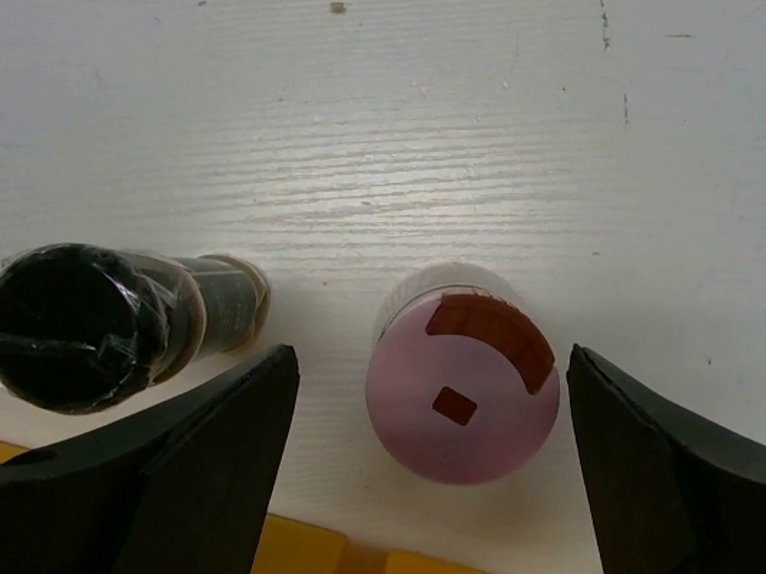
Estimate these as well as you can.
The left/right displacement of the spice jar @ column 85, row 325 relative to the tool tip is 81 mm left.
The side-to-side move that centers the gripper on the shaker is 8 mm right.
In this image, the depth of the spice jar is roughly 130 mm.
